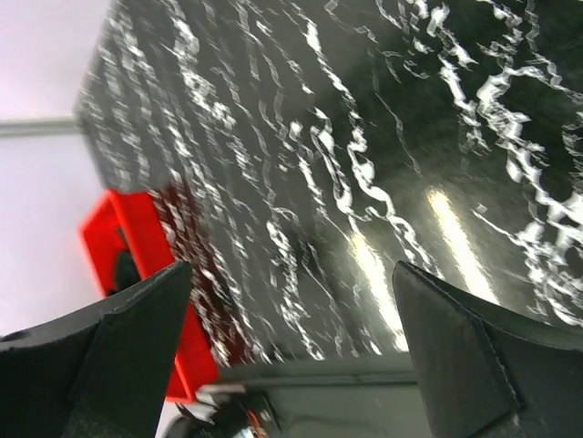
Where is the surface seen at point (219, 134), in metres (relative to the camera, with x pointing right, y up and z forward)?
(-0.114, 0.132, 0.533)

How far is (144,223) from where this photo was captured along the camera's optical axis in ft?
2.299

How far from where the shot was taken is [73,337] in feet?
0.245

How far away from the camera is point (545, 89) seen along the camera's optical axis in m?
0.261

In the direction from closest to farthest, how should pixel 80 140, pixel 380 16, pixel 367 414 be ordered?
pixel 380 16, pixel 367 414, pixel 80 140

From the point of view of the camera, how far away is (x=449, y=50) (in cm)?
29.7

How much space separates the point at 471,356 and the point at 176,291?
9.9 centimetres

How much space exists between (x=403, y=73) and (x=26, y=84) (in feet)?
2.690

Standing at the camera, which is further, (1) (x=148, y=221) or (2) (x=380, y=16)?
(1) (x=148, y=221)

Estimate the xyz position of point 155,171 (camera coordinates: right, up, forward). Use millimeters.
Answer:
(-272, 101, 692)

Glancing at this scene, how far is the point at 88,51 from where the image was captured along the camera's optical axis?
74.3 centimetres

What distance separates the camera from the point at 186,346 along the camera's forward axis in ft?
2.247

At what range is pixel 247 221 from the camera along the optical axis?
1.760 feet

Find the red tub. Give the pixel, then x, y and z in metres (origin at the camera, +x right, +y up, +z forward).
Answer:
(137,246), at (-0.299, -0.045, 0.671)

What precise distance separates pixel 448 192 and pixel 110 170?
2.561ft

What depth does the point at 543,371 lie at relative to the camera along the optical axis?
2.41 inches

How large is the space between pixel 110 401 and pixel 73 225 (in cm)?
93.6

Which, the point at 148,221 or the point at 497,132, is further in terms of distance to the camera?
the point at 148,221
